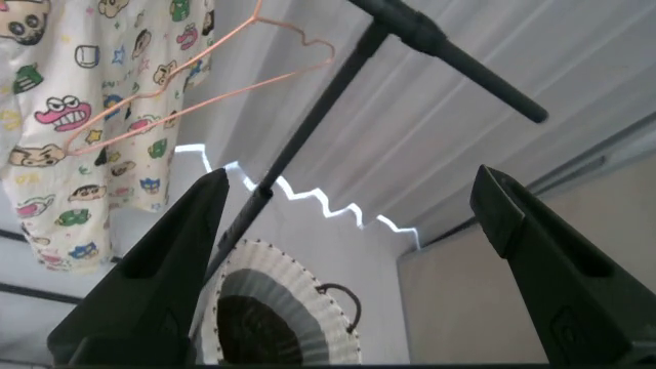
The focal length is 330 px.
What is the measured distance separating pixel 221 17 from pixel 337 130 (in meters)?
0.538

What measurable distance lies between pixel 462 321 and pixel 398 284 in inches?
14.59

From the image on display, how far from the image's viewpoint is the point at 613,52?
97.2 cm

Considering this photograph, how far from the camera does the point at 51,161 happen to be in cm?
37.6

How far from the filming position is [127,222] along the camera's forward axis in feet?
3.624

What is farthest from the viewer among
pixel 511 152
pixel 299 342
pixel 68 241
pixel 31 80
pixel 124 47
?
pixel 511 152

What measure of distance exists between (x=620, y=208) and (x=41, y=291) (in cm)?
172.3

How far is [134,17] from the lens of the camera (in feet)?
1.183

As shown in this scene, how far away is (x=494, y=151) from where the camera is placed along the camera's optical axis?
130.8 cm

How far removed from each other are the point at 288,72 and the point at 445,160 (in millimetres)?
732

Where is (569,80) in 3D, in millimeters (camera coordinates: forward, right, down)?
(1051, 792, -329)

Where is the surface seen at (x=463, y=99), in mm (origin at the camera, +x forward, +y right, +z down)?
(1113, 472, -279)

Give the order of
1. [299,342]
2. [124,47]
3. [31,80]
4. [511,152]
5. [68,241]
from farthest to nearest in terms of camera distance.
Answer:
[511,152]
[299,342]
[68,241]
[124,47]
[31,80]

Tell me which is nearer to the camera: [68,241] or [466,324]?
[68,241]

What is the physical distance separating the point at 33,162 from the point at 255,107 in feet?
2.747

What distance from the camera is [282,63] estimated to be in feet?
3.331

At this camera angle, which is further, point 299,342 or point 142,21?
point 299,342

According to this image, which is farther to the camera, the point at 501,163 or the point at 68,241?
the point at 501,163

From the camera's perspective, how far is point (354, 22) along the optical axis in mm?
903

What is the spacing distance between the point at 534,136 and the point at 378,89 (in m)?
0.653

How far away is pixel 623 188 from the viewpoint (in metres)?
1.026

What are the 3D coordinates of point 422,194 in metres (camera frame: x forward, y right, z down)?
(1.551, 0.462, 0.055)

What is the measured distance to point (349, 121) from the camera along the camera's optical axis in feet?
3.953
